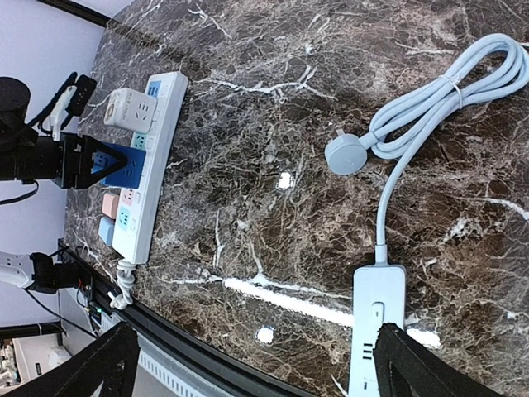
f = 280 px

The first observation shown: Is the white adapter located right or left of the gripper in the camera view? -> left
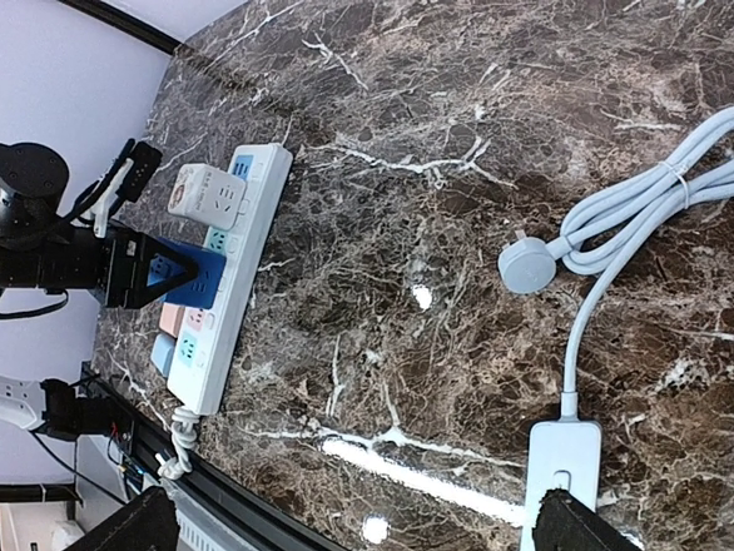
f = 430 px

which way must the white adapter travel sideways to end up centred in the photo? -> right
